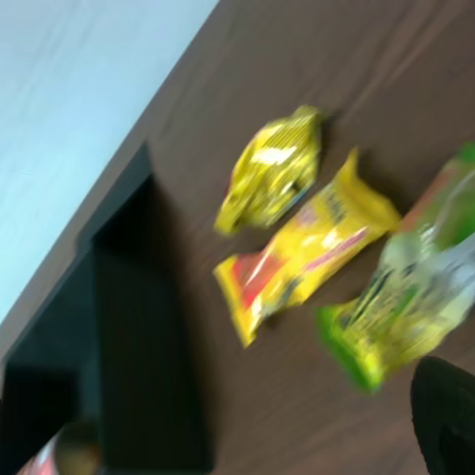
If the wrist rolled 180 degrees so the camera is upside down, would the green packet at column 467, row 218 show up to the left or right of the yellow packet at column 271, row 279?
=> Left.
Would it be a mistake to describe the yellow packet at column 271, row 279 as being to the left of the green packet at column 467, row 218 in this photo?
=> No.
